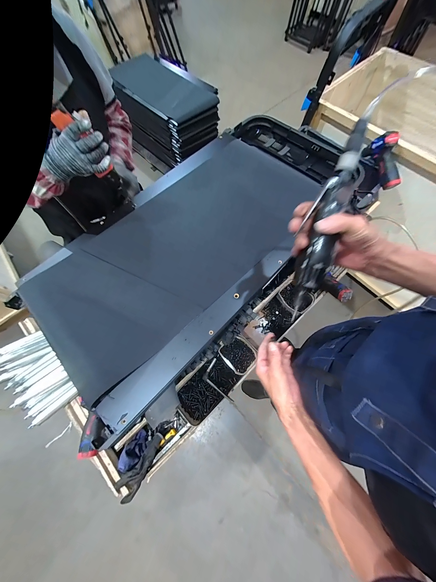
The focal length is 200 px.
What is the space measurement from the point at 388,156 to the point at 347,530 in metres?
1.141

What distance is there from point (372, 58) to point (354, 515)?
6.207ft

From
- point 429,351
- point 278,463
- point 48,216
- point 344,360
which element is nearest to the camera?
point 429,351

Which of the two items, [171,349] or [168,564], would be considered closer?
[171,349]

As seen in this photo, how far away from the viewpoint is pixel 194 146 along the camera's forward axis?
1.547 metres

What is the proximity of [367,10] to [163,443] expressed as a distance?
1746 mm

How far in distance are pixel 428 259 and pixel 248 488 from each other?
4.400 feet

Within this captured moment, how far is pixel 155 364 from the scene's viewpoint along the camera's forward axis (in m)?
0.449

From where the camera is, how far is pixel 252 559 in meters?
0.958

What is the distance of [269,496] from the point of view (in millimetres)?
1039

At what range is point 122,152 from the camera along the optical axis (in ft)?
2.256

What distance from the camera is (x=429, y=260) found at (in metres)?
0.314

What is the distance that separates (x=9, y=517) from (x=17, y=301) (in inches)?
57.25

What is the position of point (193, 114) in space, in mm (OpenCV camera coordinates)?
(-165, -1195, 1353)

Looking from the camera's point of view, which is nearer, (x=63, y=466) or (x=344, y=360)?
(x=344, y=360)

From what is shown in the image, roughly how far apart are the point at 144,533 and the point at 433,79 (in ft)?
9.337

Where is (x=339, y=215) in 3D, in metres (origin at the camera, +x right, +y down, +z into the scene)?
(0.174, -0.107, 0.285)

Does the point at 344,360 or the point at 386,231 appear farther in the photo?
the point at 386,231

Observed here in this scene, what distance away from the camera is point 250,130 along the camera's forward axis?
78.0cm

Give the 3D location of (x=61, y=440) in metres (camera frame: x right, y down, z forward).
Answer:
(-0.920, 0.877, 1.171)

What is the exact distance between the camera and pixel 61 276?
1.755ft

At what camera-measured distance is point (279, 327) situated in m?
0.785

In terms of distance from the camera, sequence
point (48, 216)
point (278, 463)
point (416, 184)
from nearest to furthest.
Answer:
point (48, 216)
point (416, 184)
point (278, 463)
